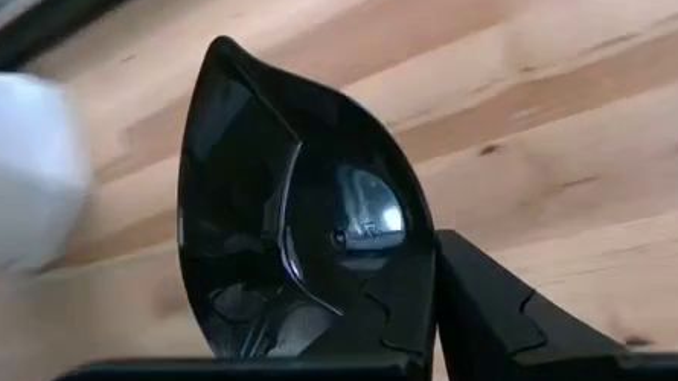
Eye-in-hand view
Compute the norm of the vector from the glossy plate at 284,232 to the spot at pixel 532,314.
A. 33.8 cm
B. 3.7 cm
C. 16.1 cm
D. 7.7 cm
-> D.
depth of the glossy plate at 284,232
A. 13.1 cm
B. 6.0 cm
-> A.
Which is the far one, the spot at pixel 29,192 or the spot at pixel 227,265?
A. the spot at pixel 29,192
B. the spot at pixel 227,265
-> A.
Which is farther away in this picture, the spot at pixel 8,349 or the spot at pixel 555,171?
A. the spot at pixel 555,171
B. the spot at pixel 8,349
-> B.
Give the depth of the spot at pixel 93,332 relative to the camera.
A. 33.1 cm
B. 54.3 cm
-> A.
